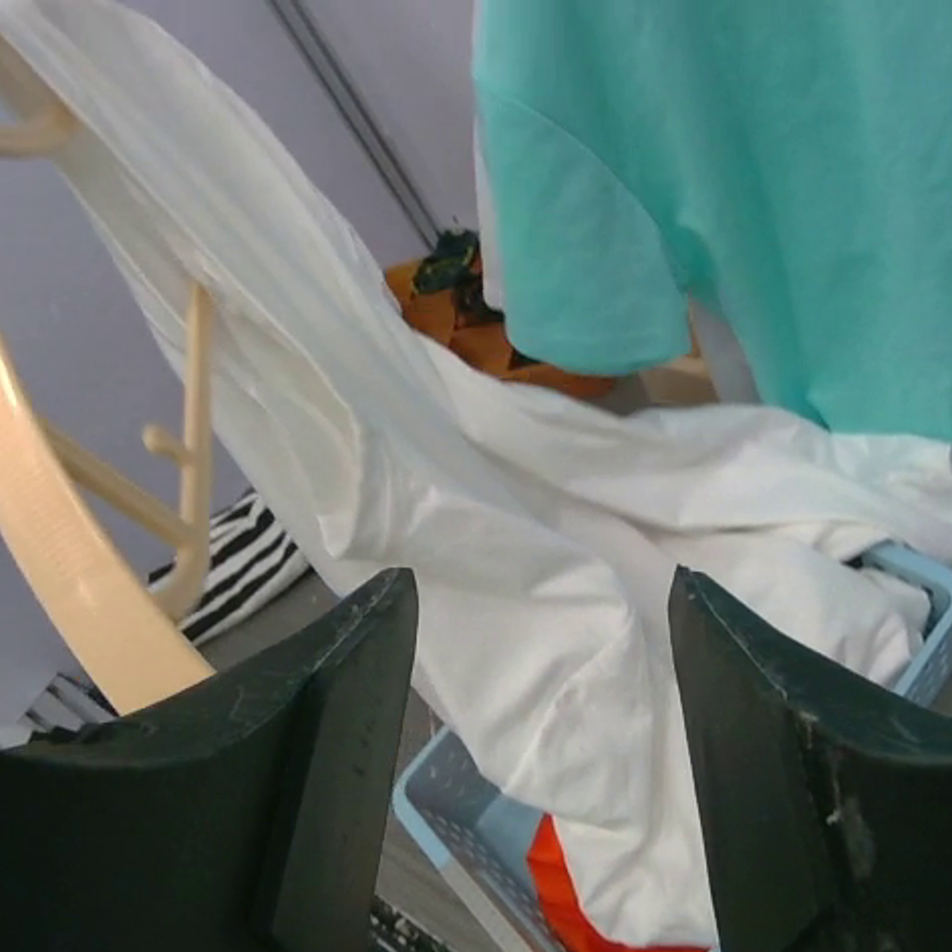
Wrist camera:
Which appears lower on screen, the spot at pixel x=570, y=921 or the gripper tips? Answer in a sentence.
In the picture, the spot at pixel x=570, y=921 appears lower than the gripper tips.
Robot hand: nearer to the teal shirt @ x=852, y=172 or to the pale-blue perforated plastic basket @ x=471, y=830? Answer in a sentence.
I'd say the teal shirt.
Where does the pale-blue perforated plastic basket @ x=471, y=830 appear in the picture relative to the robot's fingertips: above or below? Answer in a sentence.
The pale-blue perforated plastic basket @ x=471, y=830 appears below the robot's fingertips in the picture.
